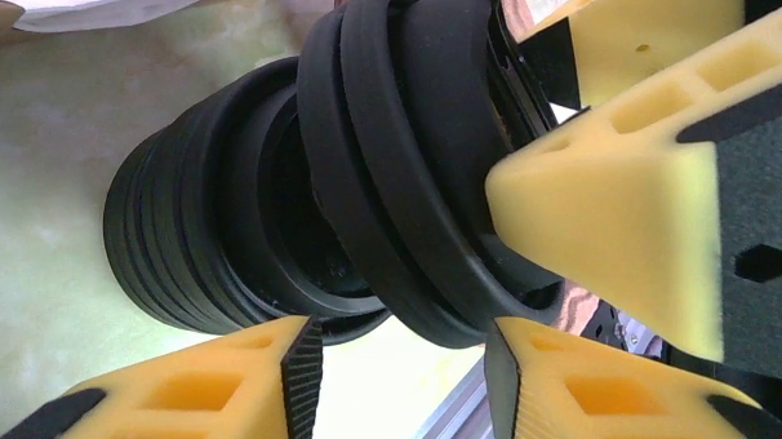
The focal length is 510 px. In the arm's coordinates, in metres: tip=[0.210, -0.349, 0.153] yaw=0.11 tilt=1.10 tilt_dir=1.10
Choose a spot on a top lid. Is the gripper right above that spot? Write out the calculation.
Top lid: at (416, 150)
Going straight down, the gripper lands at: (402, 308)
Gap right in the picture: about -0.010 m, ignoring height (the point only appears right of the landing spot because of the viewpoint)
Gap up in the picture: about 0.026 m
Picture right, in the arm's axes = (cos(yaw), sin(yaw)) = (cos(0.11), sin(0.11)) = (0.994, 0.110)
Picture up, in the arm's axes = (-sin(yaw), cos(yaw)) = (-0.110, 0.994)
Move = gap right * picture right + gap up * picture up = -0.010 * (0.994, 0.110) + 0.026 * (-0.110, 0.994) = (-0.013, 0.025) m
New position = tip + move = (0.210, -0.349) + (-0.013, 0.025) = (0.197, -0.324) m
Length of the move = sqrt((-0.013)^2 + 0.025^2) = 0.028 m
Lined up (within 0.02 m)? 0.028 >= 0.02, so no
